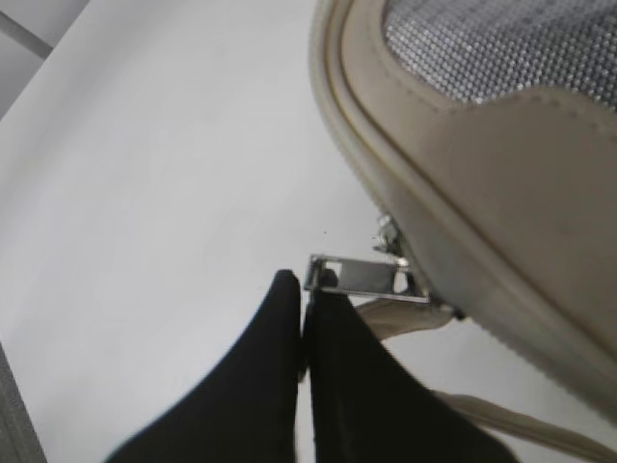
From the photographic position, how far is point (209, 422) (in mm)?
63

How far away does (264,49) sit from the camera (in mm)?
287

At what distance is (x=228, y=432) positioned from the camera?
0.198ft

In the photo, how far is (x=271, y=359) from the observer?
0.08 meters

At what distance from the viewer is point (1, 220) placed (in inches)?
14.95

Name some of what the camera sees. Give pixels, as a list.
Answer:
- bag (501, 174)
- zipper (368, 278)

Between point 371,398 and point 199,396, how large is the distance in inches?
0.99

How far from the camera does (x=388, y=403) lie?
0.221 feet

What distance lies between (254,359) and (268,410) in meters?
0.01

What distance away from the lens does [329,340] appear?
0.282ft

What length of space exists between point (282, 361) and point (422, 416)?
2.6 cm

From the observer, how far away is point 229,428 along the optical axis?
0.06m

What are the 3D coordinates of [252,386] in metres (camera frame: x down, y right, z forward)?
(0.026, -0.009, 0.072)

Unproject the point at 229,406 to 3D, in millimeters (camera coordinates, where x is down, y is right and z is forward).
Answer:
(27, -11, 67)
